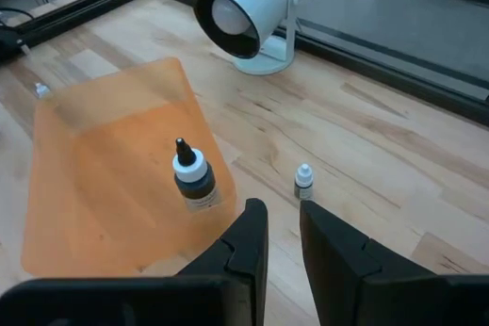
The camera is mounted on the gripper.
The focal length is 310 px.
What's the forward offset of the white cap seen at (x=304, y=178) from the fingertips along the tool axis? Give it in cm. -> 19.4 centimetres
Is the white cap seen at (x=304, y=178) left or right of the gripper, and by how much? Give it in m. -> right 0.040 metres
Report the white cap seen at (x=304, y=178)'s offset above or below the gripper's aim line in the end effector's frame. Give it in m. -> down 0.073 metres
